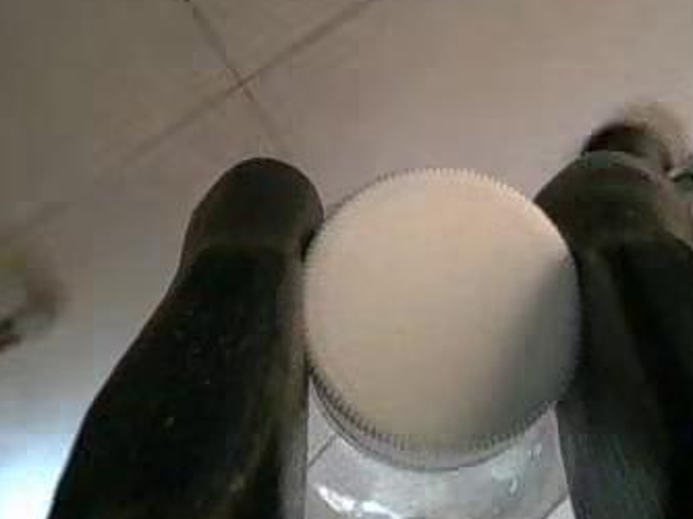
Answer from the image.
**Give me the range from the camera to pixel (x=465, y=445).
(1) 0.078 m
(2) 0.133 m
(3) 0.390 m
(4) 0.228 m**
1

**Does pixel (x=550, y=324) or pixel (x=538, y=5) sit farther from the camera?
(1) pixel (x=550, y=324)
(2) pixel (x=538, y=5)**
2

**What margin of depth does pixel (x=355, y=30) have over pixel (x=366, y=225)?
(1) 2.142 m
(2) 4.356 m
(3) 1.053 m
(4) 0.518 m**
4

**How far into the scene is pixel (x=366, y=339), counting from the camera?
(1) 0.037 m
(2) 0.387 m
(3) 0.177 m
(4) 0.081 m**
4

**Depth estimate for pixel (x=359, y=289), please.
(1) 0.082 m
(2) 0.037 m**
1

